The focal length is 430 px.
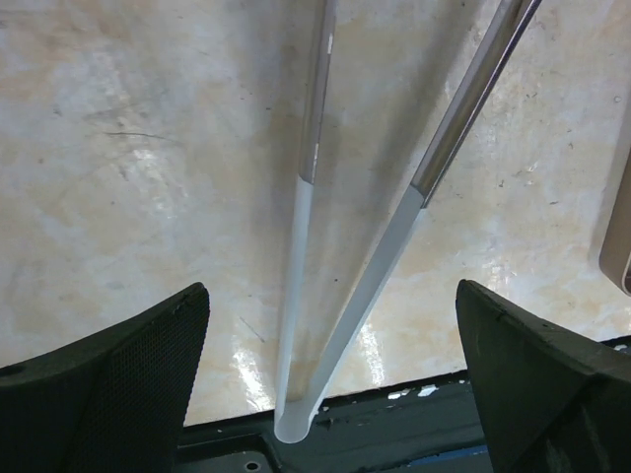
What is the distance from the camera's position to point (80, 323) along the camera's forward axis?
204mm

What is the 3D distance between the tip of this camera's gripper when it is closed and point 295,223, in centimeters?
4.3

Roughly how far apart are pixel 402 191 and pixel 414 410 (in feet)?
0.451

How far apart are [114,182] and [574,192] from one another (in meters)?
0.191

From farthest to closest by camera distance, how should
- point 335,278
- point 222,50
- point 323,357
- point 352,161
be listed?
point 323,357 > point 335,278 > point 352,161 > point 222,50

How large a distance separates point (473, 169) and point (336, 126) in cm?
6.0

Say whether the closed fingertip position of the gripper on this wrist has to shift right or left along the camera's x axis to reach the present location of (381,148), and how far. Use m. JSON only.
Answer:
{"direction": "right", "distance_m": 0.020}

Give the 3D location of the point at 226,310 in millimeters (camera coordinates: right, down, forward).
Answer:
(-42, 35, 203)

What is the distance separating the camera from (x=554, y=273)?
7.89 inches

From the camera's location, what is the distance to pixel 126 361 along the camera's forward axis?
0.296 ft

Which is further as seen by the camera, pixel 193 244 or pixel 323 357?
pixel 323 357

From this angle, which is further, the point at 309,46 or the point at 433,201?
the point at 433,201

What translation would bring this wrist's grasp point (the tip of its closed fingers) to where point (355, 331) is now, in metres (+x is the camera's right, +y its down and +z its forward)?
(0.014, 0.028, 0.063)

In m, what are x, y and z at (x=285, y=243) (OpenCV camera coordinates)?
(-0.013, 0.003, 0.186)

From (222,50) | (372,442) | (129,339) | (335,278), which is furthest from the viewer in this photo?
(372,442)

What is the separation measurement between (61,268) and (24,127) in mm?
62

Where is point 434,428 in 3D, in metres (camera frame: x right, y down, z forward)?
(0.071, 0.114, 0.250)

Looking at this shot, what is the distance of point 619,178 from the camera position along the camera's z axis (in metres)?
0.176

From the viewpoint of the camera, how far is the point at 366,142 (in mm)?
165

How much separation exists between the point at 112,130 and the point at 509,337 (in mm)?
149

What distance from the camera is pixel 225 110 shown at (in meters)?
0.157

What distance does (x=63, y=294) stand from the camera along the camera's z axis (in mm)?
195

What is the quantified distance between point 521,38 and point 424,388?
179 mm

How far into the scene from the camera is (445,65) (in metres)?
0.152

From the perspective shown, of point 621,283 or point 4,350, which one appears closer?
point 621,283

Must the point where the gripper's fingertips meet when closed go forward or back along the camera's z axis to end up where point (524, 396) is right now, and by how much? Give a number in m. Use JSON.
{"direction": "back", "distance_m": 0.054}

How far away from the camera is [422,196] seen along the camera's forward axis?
6.98 inches
